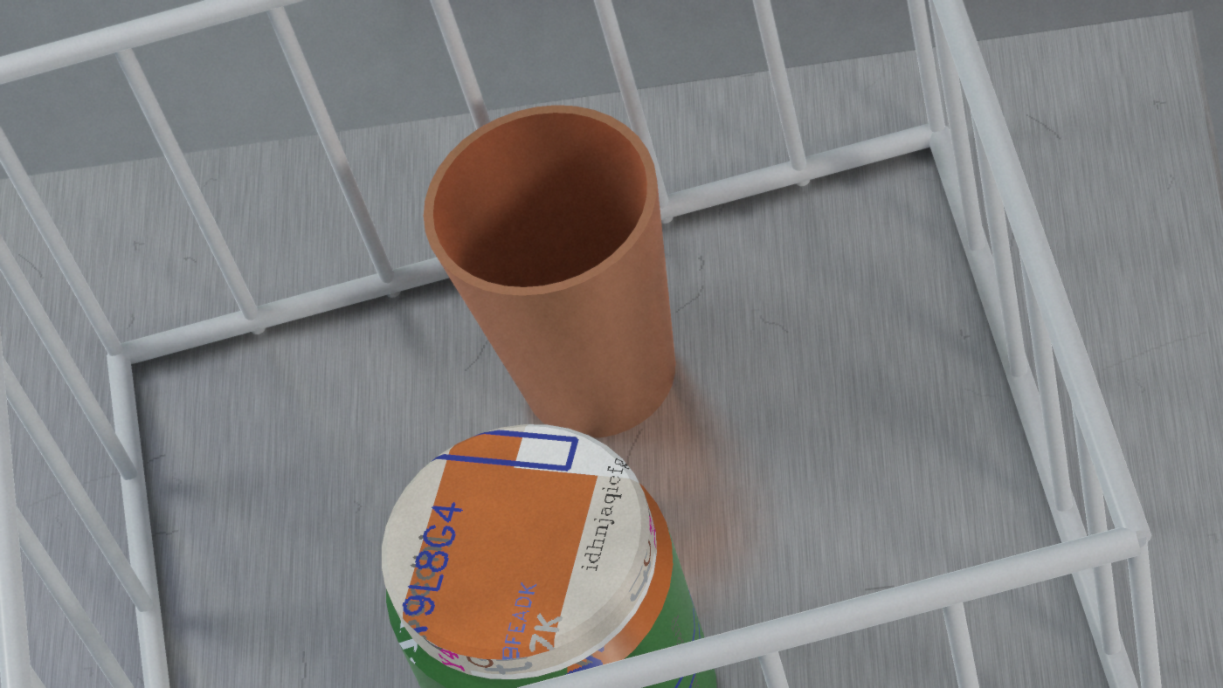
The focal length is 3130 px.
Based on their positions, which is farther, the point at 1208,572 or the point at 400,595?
the point at 1208,572

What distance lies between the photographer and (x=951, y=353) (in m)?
0.989

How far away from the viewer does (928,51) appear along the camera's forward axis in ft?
3.272

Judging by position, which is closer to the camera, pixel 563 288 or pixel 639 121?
pixel 563 288

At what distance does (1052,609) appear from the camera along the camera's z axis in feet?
3.051

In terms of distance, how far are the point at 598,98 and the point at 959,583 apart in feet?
1.171

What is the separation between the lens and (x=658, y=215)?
93.5 centimetres

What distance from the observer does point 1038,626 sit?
92.8 cm

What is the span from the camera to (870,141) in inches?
40.67

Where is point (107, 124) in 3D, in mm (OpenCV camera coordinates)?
(-320, -140, 1987)

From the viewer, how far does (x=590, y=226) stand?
99.0 cm

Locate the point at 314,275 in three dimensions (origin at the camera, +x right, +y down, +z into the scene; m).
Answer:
(-0.100, -0.023, 1.057)

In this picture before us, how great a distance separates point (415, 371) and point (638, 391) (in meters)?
0.085

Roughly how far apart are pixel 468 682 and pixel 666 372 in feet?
0.561

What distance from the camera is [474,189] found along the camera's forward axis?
96.4 centimetres

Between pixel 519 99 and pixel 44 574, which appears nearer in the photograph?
pixel 44 574

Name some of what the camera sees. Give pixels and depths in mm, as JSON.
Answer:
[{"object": "cup", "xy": [556, 228], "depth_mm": 991}]

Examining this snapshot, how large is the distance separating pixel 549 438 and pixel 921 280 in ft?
0.603
